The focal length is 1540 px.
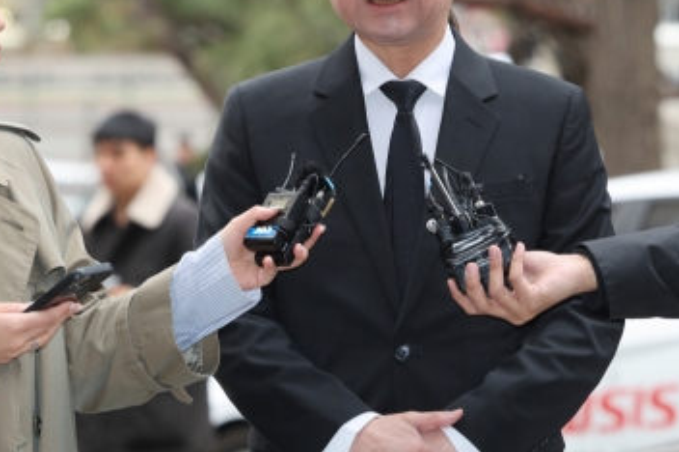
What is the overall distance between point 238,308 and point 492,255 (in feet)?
1.52

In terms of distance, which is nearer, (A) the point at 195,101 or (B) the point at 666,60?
(A) the point at 195,101

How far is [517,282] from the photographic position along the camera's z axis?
260cm

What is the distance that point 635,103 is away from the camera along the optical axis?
30.3ft

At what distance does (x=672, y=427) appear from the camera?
6.05 metres

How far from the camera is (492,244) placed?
2572 millimetres

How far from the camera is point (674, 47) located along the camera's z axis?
33.3 metres

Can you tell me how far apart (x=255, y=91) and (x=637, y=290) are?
81 centimetres

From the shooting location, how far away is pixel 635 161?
30.4ft

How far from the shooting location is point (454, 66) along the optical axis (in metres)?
2.89

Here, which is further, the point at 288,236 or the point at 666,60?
the point at 666,60

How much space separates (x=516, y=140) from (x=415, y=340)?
41cm

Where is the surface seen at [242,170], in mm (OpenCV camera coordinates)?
(-183, -103, 2891)

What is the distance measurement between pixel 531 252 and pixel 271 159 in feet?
1.70

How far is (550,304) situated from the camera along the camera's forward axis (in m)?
2.69

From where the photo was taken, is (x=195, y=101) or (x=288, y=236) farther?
(x=195, y=101)

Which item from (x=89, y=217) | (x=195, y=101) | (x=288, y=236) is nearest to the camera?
(x=288, y=236)

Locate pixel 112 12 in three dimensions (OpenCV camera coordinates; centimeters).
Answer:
(-235, -221, 1598)

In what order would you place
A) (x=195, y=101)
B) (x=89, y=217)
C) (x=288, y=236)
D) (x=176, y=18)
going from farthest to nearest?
(x=195, y=101)
(x=176, y=18)
(x=89, y=217)
(x=288, y=236)

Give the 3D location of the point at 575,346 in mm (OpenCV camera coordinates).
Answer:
(422, 216, 2745)

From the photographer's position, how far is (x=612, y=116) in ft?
30.6

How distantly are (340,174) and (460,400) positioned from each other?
0.47 meters

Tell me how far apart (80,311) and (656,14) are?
7132 mm
